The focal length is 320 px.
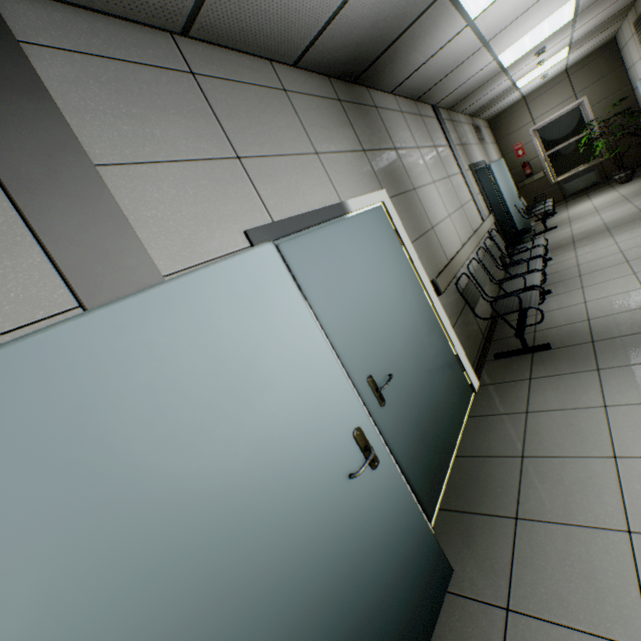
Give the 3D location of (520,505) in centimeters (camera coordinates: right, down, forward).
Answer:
(122, 113, 196)

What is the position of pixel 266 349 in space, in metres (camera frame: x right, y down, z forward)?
(-0.22, 0.12, 1.33)

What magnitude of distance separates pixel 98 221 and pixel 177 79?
102cm

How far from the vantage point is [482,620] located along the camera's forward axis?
1.54m

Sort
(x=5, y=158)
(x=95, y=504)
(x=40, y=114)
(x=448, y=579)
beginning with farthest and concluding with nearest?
(x=448, y=579), (x=40, y=114), (x=5, y=158), (x=95, y=504)

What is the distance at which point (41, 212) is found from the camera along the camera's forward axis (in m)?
1.05

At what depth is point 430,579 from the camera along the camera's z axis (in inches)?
64.6

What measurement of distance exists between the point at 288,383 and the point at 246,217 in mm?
936

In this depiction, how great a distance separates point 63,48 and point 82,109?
269 millimetres

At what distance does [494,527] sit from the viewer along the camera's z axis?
1.91 metres

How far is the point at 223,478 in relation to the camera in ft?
3.60

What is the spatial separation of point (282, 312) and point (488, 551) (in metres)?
1.78

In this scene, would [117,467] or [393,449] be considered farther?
[393,449]

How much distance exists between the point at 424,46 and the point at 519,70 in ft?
14.7

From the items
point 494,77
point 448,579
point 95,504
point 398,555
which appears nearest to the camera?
point 95,504

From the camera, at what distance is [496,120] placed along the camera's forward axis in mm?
9734

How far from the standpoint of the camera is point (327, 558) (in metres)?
1.28

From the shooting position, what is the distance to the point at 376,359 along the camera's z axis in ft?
7.17

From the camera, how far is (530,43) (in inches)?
195

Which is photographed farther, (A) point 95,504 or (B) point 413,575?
(B) point 413,575

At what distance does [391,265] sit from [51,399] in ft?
7.80

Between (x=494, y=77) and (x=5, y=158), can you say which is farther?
(x=494, y=77)

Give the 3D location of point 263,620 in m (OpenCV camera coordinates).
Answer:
(-0.19, 1.00, 1.07)
